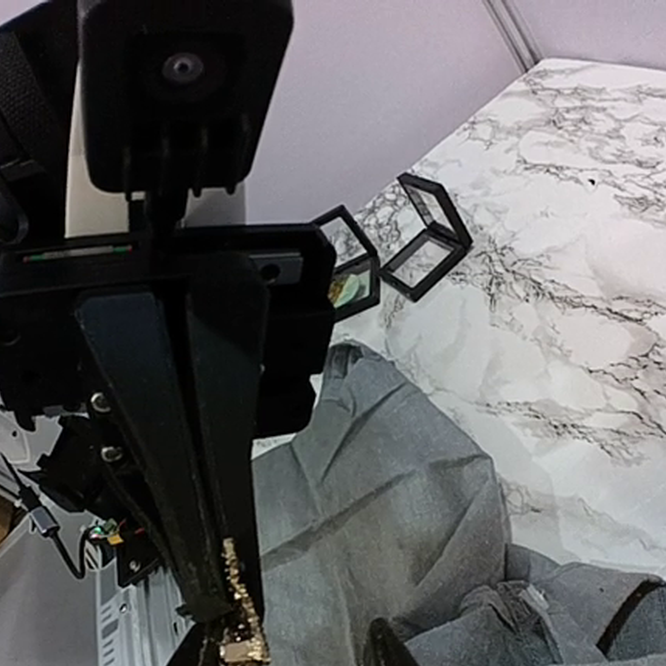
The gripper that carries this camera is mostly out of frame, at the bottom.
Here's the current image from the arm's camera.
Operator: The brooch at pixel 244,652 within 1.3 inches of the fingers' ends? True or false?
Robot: True.
